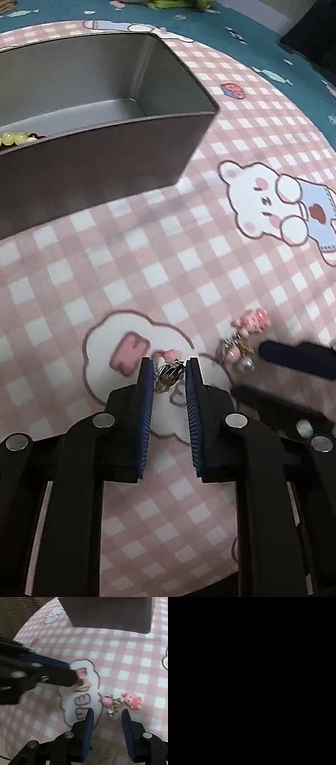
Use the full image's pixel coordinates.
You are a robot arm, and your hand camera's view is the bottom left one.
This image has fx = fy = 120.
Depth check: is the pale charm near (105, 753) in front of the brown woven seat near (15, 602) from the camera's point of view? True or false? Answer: true
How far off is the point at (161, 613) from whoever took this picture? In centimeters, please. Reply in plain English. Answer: The point at (161, 613) sits 16.0 centimeters from the camera.
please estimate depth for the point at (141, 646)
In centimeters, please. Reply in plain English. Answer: Along the camera's viewing axis, the point at (141, 646) is 14.8 centimeters out.
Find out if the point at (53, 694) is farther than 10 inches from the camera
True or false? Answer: false
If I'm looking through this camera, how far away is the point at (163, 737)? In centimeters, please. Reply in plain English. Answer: The z-distance from the camera to the point at (163, 737) is 9.6 centimeters.
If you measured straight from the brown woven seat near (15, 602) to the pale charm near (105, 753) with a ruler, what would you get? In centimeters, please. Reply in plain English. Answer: Going straight from the brown woven seat near (15, 602) to the pale charm near (105, 753) covers 74.9 centimeters.
